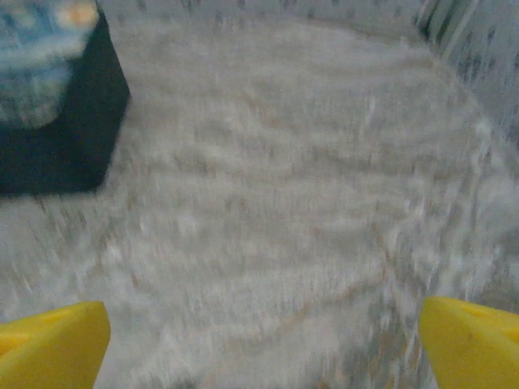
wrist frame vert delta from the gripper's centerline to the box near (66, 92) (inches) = 1.9 up
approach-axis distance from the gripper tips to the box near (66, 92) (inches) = 4.7
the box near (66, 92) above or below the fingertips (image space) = above
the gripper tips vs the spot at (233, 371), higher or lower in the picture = higher
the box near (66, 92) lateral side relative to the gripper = left
